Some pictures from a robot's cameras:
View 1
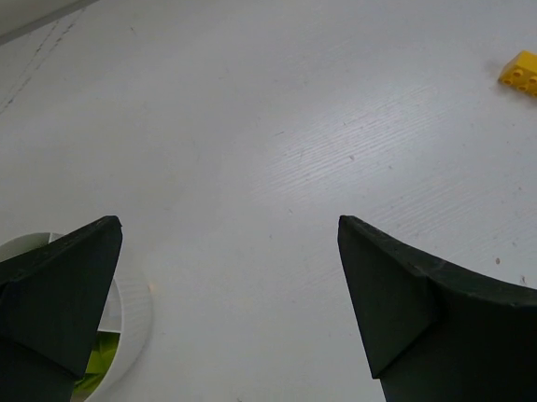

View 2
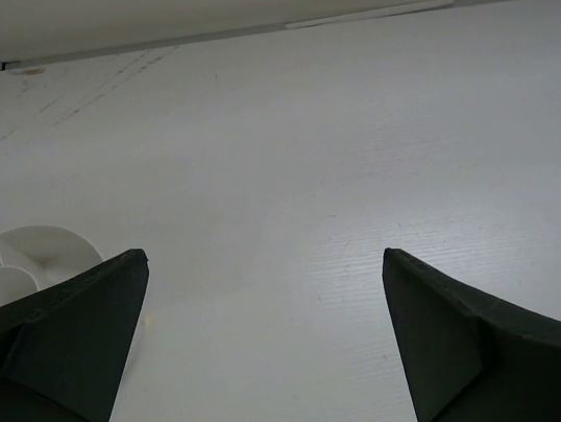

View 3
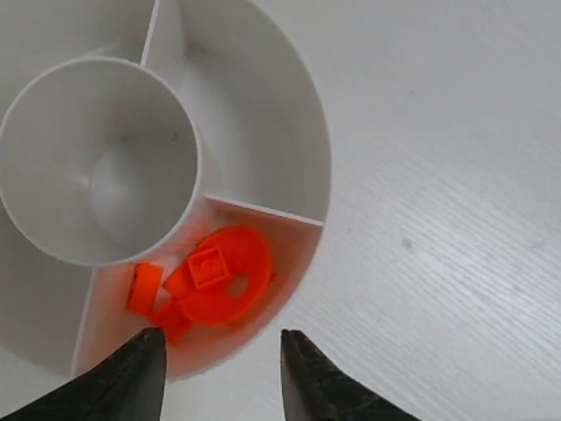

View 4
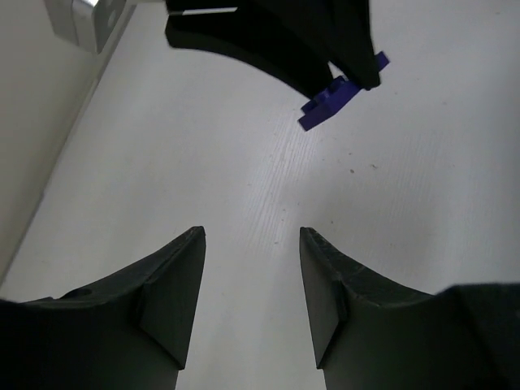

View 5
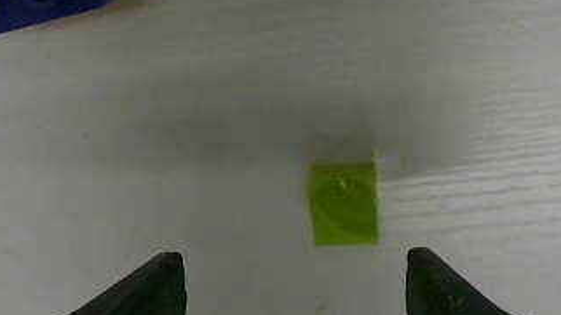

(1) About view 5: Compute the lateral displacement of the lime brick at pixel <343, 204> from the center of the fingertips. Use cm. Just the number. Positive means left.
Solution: -1.1
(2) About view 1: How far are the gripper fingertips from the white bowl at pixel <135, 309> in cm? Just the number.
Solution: 20.3
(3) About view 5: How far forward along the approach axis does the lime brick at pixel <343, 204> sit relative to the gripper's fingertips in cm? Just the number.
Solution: 2.2
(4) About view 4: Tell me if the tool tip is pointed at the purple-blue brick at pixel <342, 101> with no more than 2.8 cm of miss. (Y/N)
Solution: N
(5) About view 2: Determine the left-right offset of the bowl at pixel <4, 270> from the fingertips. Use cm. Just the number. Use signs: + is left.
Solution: 19.5
